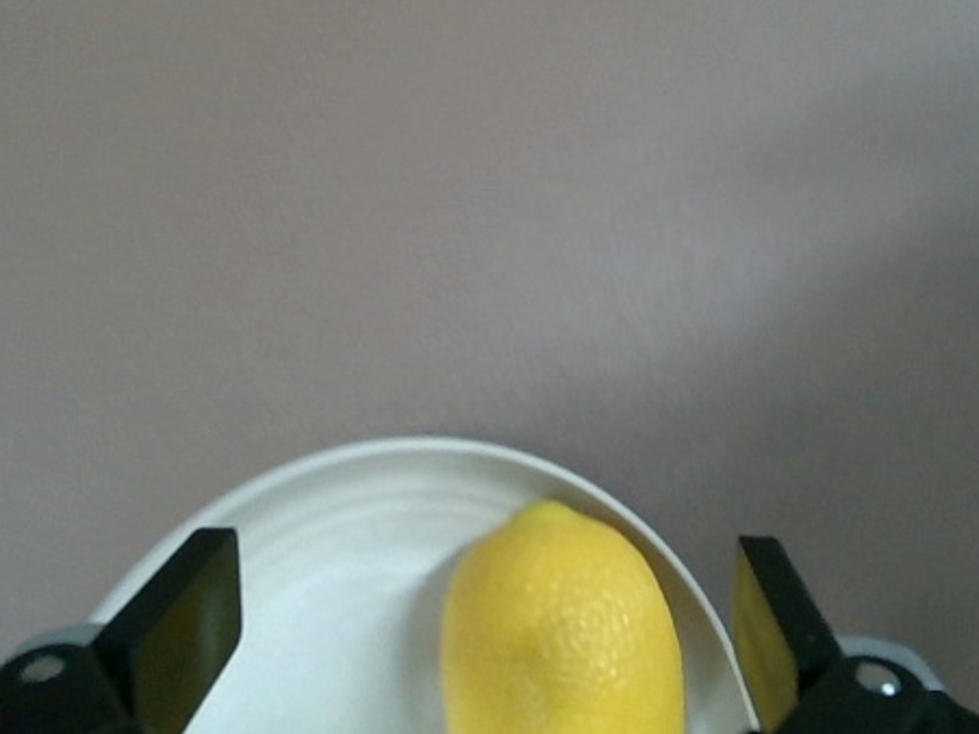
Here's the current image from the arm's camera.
What is the full left/right, up/down, forward/back move of the jaws toward the lemon at (x=558, y=641) in cm? 1.5 cm right, 3.5 cm down, 3.8 cm forward
